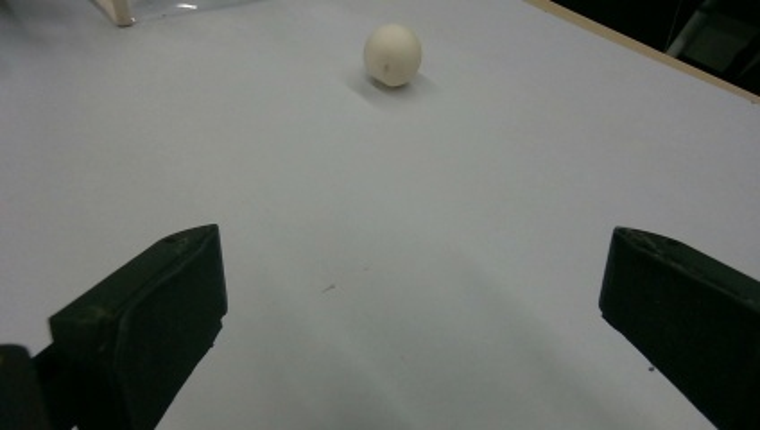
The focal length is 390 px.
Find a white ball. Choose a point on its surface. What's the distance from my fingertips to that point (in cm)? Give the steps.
Where the fingertips would meet: at (409, 244), depth ≈ 11.2 cm
White ball: at (391, 47), depth ≈ 24.8 cm
Ahead = object depth - fingertip depth = 24.8 - 11.2 = 13.6 cm
Right of the fingertips ≈ -0.1 cm
Down from the fingertips ≈ -11.6 cm
Distance = √(ahead² + right² + down²) = √(13.6² + (-0.1)² + (-11.6)²) = 17.9 cm
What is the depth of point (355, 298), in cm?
16.5
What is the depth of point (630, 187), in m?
0.238
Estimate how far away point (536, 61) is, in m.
0.330
